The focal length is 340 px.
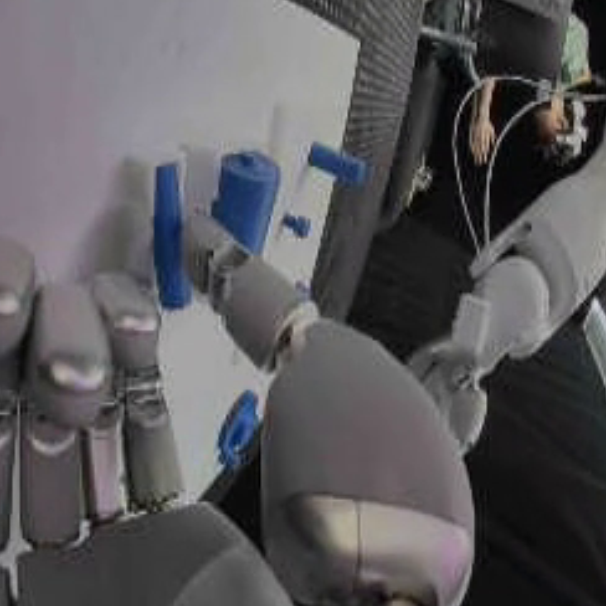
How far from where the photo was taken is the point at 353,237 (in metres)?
0.57

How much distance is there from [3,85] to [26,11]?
0.064 feet

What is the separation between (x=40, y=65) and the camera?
67 mm

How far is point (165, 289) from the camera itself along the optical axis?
135mm

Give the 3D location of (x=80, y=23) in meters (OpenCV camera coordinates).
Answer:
(-0.063, -0.073, 0.074)

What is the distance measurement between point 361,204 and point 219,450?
1.240ft

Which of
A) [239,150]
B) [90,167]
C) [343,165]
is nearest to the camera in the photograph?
[90,167]

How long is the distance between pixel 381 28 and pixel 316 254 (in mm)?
241

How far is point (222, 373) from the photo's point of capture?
0.874 ft

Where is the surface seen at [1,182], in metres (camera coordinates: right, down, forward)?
(-0.086, -0.031, 0.067)

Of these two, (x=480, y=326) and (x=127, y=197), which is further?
(x=480, y=326)

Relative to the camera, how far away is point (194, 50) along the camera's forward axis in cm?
12.3

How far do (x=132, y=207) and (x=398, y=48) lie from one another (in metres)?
0.51

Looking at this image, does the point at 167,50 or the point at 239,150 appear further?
the point at 239,150

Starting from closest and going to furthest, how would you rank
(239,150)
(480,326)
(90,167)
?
(90,167)
(239,150)
(480,326)

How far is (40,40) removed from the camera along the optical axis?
6.5 centimetres

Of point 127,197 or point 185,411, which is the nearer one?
point 127,197

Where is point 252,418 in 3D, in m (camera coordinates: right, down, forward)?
(-0.051, 0.098, 0.343)

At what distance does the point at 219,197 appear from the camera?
0.15 m

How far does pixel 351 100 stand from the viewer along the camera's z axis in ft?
1.11

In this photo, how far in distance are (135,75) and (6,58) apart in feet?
0.16

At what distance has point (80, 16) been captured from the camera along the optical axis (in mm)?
73

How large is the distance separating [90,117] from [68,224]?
0.03 metres
